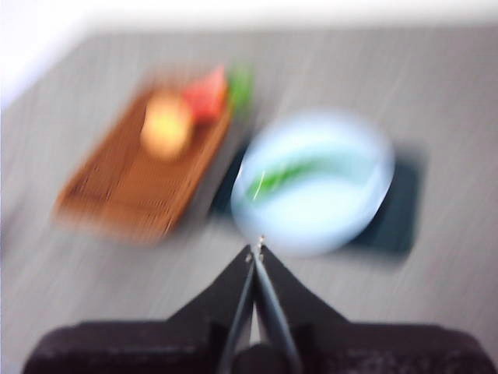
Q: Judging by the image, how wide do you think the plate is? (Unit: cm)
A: 18.9
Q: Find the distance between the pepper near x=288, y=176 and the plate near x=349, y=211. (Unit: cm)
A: 9.8
